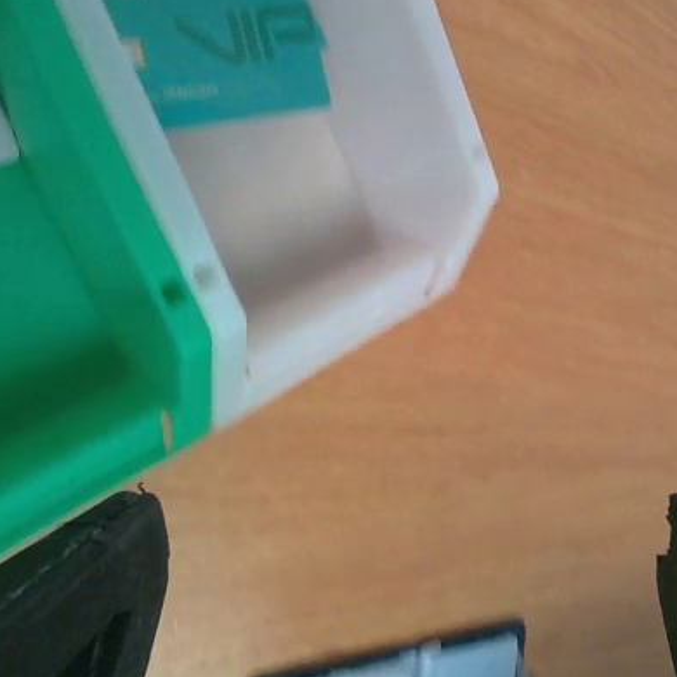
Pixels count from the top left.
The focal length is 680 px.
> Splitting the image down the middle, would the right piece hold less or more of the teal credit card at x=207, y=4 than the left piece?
less
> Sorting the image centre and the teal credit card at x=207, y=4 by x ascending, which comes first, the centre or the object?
the object
